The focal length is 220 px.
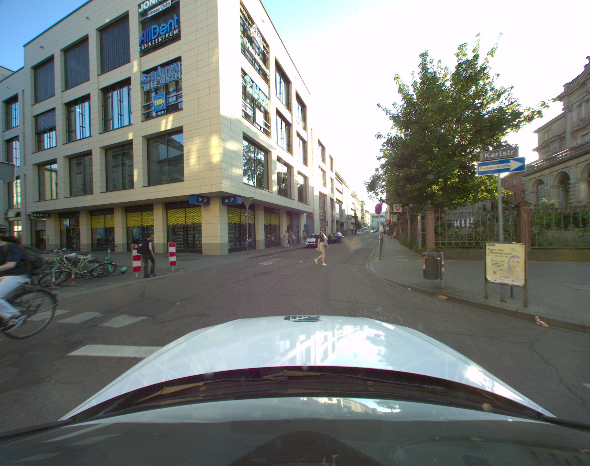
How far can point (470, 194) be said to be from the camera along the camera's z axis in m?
10.4

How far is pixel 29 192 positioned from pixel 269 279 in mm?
27474

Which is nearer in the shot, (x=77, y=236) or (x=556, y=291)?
(x=556, y=291)

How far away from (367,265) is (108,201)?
734 inches

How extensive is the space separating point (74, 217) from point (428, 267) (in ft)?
94.6

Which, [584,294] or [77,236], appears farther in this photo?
[77,236]

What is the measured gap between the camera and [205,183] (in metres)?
13.0

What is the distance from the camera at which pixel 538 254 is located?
29.5 ft

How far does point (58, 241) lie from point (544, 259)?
35661mm

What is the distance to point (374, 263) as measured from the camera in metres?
11.1

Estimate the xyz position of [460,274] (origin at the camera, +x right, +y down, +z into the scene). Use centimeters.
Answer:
(557, 144, 763)

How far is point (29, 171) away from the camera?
20.5 metres

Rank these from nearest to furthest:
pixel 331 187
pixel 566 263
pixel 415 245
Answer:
1. pixel 566 263
2. pixel 415 245
3. pixel 331 187

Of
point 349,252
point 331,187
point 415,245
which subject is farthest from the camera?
point 331,187

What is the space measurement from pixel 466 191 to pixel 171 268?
1388 centimetres

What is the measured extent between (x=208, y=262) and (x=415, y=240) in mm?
14069

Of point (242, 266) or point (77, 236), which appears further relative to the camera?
point (77, 236)

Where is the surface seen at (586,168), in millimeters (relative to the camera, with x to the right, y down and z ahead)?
(27003, -5839, 20782)

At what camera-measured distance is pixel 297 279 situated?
7.68 m

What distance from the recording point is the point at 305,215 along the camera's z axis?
29.1 meters

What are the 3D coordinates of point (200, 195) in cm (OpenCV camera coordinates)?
(-583, -213, 1310)

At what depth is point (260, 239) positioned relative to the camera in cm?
1888

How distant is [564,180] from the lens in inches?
1057
